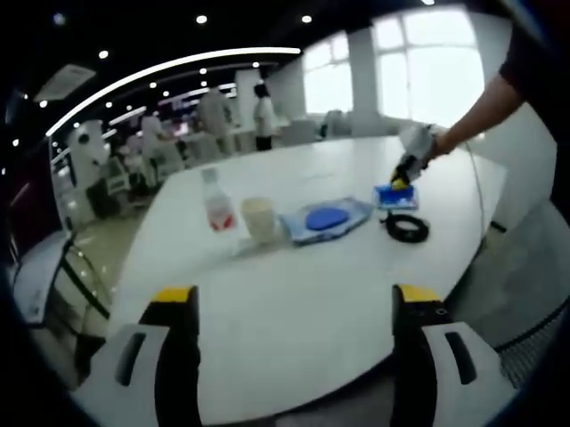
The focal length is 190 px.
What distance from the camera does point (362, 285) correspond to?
26.7cm

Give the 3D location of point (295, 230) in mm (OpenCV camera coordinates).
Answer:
(7, 44, 388)

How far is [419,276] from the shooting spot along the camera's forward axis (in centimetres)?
25.6

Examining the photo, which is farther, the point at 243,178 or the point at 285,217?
the point at 243,178

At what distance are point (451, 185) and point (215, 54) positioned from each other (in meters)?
4.72

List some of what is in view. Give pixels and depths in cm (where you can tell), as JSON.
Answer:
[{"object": "small clear bottle", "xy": [216, 202]}, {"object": "paper cup", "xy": [259, 219], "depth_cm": 34.2}]

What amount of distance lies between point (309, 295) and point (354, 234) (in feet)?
0.57

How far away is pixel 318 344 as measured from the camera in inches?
7.53

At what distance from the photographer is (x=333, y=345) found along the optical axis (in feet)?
0.61

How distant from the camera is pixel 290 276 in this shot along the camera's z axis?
0.30m

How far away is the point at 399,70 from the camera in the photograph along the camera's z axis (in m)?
1.87

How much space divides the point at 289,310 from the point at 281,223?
0.751 feet

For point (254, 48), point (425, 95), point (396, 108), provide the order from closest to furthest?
point (425, 95) < point (396, 108) < point (254, 48)

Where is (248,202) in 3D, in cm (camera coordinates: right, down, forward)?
(-8.6, -1.4, 36.9)

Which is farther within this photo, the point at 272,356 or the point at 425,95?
the point at 425,95

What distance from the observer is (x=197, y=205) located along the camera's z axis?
568mm

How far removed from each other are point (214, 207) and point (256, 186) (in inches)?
14.53

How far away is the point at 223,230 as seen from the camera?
323mm
